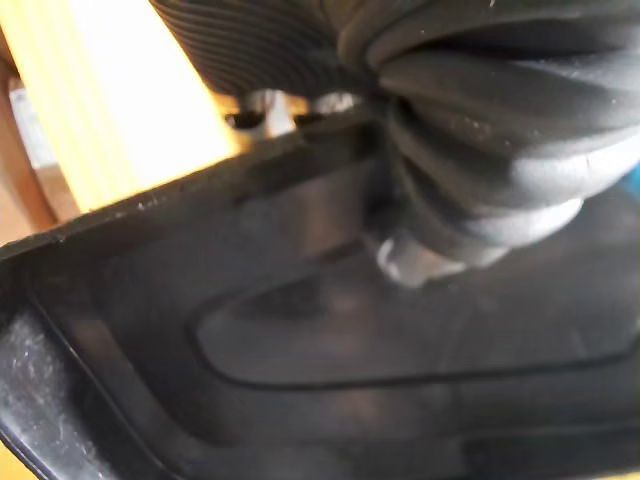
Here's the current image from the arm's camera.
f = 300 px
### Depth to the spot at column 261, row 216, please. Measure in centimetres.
11.2 cm

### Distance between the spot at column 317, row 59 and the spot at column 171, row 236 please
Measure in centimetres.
8.7 cm

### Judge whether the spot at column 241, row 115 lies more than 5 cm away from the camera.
Yes

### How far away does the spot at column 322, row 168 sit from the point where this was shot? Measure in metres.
0.098 m

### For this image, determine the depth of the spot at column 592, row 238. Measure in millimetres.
109 mm

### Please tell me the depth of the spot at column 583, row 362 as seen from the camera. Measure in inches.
5.3 in

